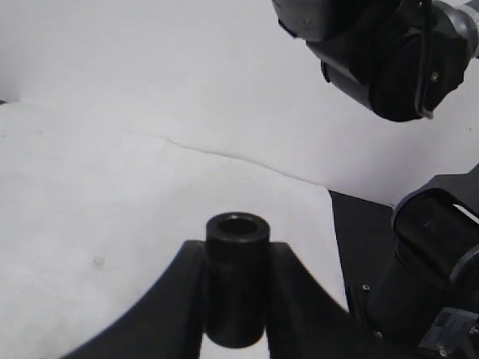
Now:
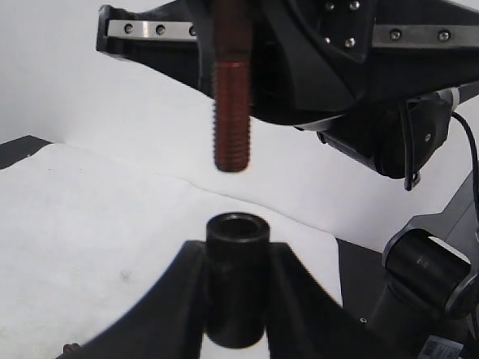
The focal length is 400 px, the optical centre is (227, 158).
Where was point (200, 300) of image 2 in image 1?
on the gripper
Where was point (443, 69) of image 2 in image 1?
out of view
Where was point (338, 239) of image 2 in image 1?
[331, 191]
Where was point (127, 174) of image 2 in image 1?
[96, 134]
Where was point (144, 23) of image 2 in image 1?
out of view
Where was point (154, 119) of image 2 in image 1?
[120, 70]
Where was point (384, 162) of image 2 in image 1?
moved
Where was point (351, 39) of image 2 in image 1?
out of view
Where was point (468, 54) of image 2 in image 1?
moved
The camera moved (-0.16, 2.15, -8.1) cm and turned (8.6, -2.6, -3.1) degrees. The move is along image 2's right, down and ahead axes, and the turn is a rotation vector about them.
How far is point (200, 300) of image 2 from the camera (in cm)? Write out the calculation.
In image 1: it moves with the camera, so can't triangulate
Depth ~ 9.9 cm
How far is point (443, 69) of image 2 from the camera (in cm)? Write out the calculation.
In image 1: out of view, so can't triangulate
Depth ~ 14.1 cm
